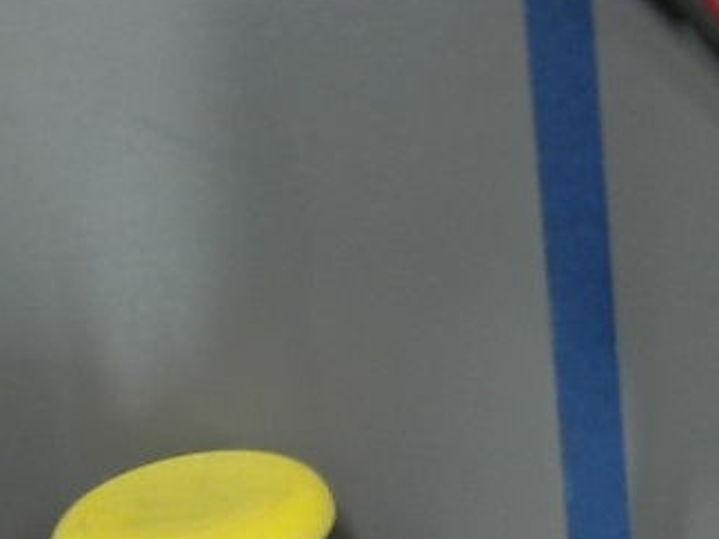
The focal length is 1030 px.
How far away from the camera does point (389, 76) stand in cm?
15.7

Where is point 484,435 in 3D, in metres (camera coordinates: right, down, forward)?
(0.020, 0.026, 0.163)

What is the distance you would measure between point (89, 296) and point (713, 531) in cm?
10.6

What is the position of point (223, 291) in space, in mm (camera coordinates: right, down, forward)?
(-21, 3, 158)

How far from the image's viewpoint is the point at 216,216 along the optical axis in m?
0.157

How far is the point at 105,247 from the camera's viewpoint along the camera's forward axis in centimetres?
15.6

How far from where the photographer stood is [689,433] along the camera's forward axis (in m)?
0.166

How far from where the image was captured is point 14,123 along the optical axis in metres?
0.153

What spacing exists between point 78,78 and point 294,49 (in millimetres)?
33

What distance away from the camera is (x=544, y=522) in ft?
0.543

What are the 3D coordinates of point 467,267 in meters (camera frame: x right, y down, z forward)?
(0.016, 0.000, 0.161)

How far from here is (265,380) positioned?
0.160m

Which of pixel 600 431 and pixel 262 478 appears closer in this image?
pixel 262 478

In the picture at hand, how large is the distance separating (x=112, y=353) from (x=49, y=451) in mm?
19

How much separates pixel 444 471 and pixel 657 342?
3.9 centimetres

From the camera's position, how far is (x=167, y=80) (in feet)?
0.506

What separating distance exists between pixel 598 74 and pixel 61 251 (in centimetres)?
8.5

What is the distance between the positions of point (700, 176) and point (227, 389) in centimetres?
7.9

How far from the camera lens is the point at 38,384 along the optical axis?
0.157 metres

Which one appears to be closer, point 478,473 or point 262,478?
point 262,478
